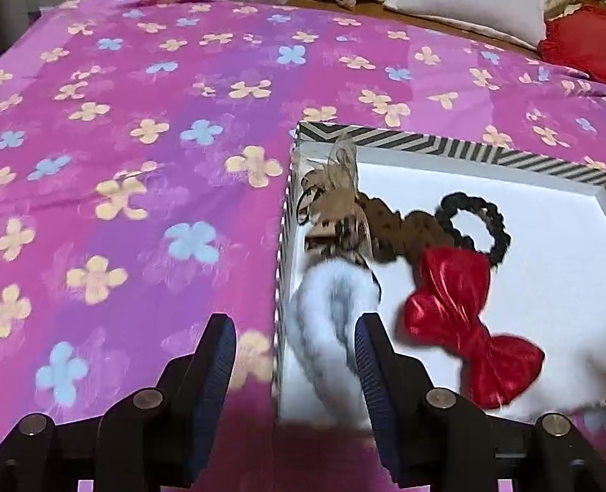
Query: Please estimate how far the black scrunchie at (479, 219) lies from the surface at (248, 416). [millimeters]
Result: 228 mm.
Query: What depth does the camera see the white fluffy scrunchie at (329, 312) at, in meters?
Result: 0.185 m.
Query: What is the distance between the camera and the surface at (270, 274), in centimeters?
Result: 25.5 cm.
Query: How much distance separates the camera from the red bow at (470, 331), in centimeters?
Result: 21.1 cm.
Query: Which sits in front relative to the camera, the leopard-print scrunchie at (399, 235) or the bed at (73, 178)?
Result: The leopard-print scrunchie.
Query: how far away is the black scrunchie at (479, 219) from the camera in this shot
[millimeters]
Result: 296 mm.
